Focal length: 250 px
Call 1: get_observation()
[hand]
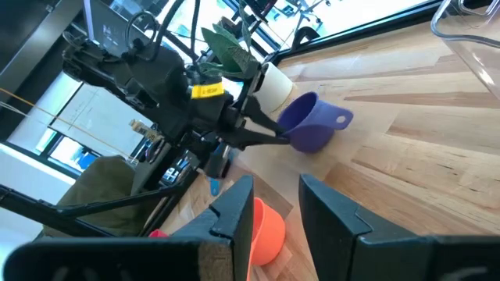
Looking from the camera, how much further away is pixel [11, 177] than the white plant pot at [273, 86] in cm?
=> 226.4
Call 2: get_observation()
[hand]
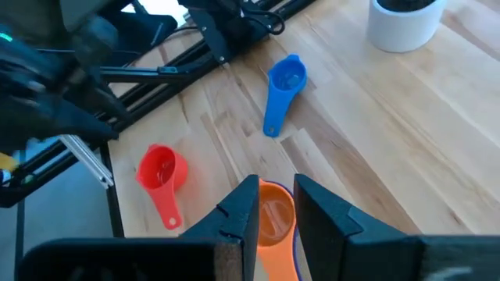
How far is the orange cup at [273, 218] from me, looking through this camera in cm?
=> 35.5
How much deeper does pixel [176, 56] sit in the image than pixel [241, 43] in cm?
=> 8.2
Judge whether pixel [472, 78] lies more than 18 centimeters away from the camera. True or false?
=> true
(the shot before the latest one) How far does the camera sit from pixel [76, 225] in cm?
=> 66.7
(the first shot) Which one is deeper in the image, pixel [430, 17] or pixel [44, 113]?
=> pixel [44, 113]
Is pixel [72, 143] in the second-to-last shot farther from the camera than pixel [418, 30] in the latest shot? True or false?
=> true
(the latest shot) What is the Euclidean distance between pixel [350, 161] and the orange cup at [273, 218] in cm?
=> 13.7
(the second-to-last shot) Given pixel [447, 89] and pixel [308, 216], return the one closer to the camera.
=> pixel [308, 216]
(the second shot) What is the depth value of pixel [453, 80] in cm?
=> 35.2
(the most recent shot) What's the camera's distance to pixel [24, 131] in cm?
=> 21.3
